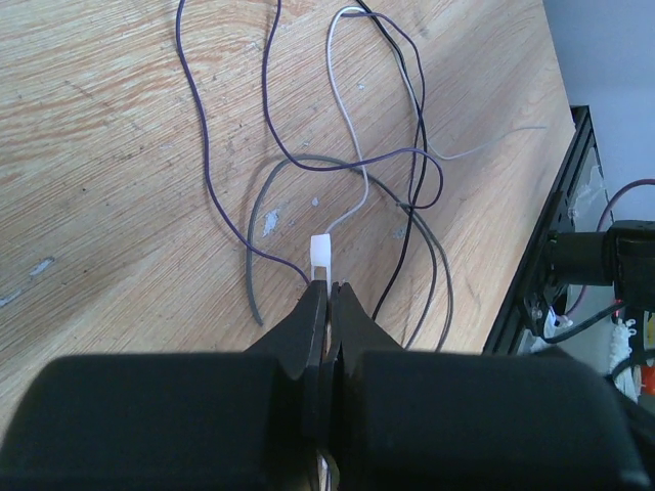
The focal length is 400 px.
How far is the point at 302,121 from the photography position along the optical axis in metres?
0.24

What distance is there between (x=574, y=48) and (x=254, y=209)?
0.62 m

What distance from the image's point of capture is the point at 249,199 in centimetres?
21.1

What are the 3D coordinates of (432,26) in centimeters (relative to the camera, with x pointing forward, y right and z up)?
(33.5, 8.8, 18.6)

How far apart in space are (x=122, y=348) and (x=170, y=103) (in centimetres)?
11.0

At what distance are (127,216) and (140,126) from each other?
1.58 inches

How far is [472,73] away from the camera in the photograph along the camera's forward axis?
379 mm

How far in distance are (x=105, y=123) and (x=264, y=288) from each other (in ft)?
0.35

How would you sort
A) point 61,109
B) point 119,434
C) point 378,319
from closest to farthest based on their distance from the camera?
point 119,434
point 61,109
point 378,319

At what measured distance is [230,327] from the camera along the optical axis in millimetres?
201

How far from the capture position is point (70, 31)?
156mm

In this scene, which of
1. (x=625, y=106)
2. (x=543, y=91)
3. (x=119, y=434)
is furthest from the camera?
(x=625, y=106)

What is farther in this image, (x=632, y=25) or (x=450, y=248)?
(x=632, y=25)

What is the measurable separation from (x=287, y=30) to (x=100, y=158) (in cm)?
13.1

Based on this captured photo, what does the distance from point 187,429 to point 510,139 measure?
1.565 ft

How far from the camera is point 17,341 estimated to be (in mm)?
143

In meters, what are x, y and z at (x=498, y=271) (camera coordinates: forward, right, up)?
(0.413, 0.177, -0.026)

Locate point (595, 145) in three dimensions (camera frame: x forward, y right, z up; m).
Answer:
(0.668, 0.450, 0.170)

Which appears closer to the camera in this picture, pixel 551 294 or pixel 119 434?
pixel 119 434

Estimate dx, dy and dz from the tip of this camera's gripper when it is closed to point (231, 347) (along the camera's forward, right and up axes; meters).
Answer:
(0.052, -0.042, -0.033)

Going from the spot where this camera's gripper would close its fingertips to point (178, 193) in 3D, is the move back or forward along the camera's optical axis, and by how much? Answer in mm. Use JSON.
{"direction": "forward", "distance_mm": 35}

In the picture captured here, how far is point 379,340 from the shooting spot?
0.289ft

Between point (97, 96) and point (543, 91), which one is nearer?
point (97, 96)

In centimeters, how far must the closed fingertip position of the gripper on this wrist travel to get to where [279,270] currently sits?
7.6

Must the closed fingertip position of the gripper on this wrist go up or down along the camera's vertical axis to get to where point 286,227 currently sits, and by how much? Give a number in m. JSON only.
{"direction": "up", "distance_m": 0.029}

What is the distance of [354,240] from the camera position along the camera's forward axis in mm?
265

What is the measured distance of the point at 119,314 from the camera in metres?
0.17
